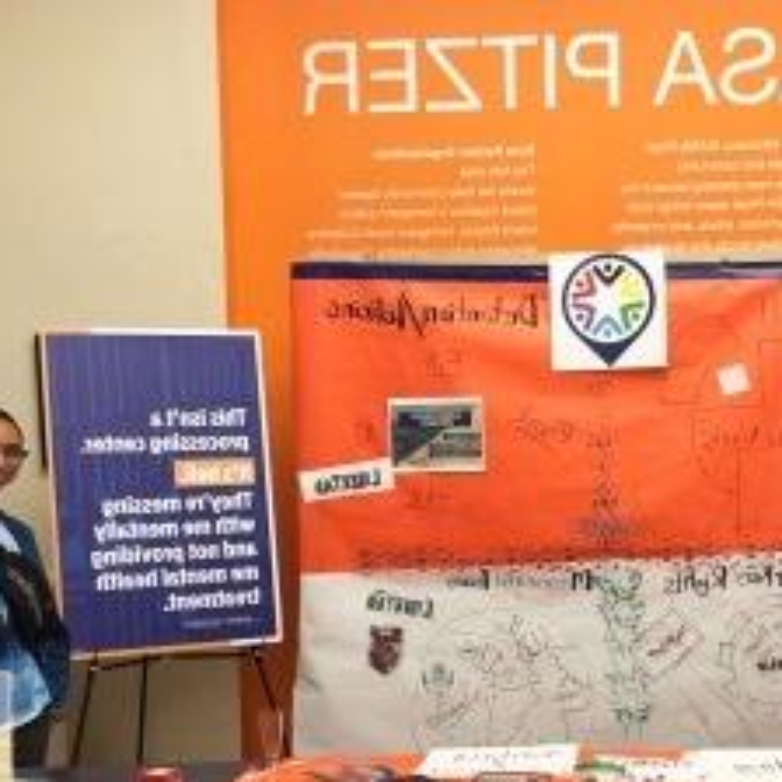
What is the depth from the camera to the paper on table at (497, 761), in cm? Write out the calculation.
Edge pixels: (419, 764), (578, 759)
Actual span across the line of sight ≈ 26.4 cm
Span in pixels = √((578 - 419)² + (764 - 759)²) = 159 px
Focal length ≈ 1350 px
Distance from the camera = focal length × actual span / span in pixels = 1350 × 26.4 / 159 = 224.2 cm
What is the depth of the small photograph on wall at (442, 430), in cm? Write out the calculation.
Edge pixels: (387, 434), (485, 434)
Actual span across the line of sight ≈ 24.0 cm
Span in pixels = 485 - 387 = 98 px
Distance from the camera = focal length × actual span / span in pixels = 1350 × 24.0 / 98 = 330.6 cm
